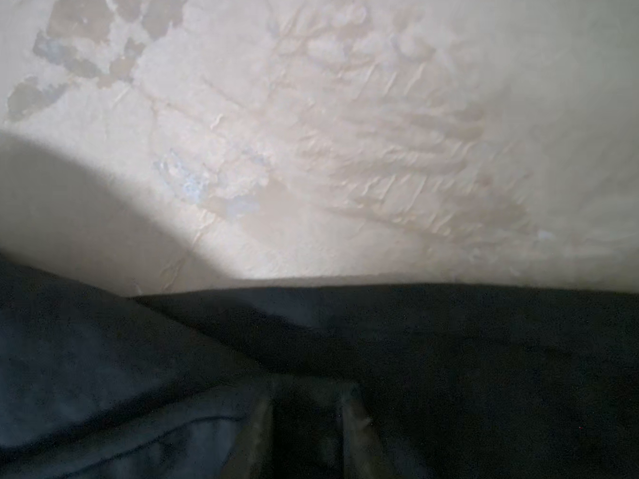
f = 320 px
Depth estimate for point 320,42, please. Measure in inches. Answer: Maybe 4.1 inches.
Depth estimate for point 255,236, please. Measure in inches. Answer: Maybe 4.6 inches.
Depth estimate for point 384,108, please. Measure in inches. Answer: Maybe 4.0 inches.
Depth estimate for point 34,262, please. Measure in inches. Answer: Maybe 5.4 inches.
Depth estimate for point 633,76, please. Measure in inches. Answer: Maybe 3.5 inches.
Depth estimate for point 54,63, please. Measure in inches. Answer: Maybe 4.9 inches.
